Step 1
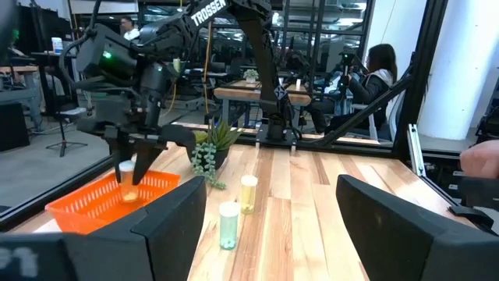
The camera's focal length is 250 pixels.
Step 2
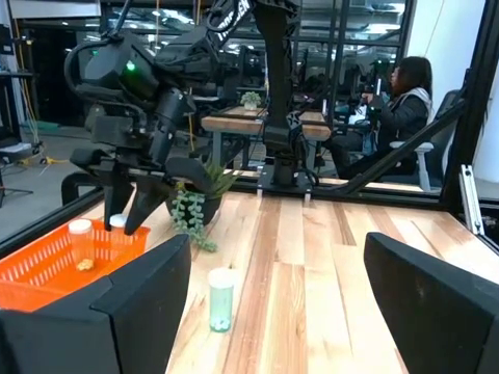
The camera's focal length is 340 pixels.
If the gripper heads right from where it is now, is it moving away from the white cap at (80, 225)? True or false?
True
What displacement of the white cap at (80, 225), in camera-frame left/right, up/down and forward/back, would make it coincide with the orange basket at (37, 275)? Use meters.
Left by 0.030 meters, down by 0.054 meters, back by 0.042 meters
